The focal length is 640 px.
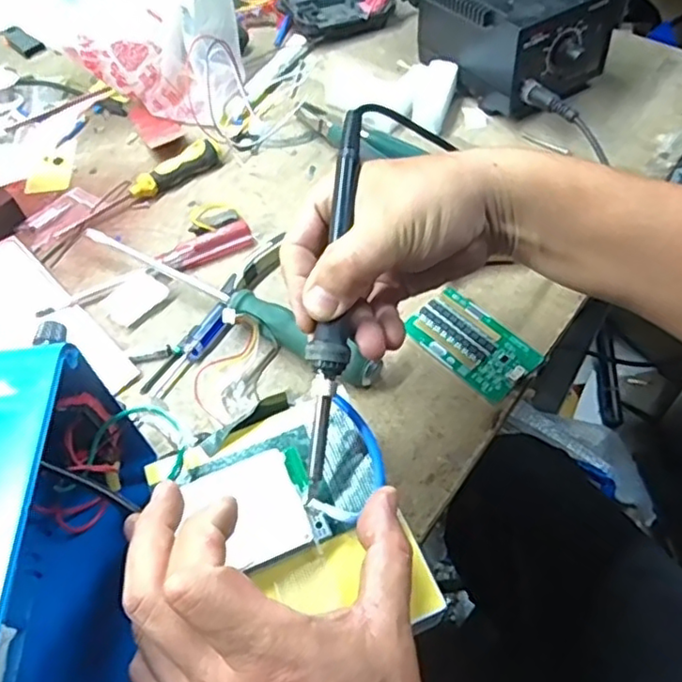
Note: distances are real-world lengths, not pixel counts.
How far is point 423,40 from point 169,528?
52.9 centimetres

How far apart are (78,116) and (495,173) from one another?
47.0 centimetres

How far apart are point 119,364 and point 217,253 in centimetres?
11.8

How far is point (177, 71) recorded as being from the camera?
1.906ft

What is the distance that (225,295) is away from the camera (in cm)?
46.9

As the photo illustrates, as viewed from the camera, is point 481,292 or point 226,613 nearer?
point 226,613

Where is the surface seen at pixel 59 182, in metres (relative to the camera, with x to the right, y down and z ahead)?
(-0.254, -0.143, 0.576)

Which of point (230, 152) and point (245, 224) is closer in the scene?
point (245, 224)

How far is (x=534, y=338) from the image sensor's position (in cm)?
45.1

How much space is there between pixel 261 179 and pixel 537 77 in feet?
0.841

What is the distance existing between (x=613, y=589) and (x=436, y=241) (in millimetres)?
369

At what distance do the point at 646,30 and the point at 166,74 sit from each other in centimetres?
139.9

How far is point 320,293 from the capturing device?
314 mm

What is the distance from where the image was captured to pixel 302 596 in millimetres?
307

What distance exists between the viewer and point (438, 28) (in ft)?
1.938

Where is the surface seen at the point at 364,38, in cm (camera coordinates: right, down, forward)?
(2.5, -32.0, 67.3)

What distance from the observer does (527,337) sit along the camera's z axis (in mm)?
452

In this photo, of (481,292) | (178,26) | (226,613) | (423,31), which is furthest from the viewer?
(423,31)

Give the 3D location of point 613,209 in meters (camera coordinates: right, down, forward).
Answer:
(0.137, -0.066, 0.320)

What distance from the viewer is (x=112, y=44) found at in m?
0.541

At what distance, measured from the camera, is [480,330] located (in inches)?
17.88

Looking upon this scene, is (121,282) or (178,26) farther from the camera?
(178,26)

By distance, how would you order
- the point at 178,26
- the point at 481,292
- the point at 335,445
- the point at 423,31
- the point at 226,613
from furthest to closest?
the point at 423,31 > the point at 178,26 > the point at 481,292 > the point at 335,445 > the point at 226,613
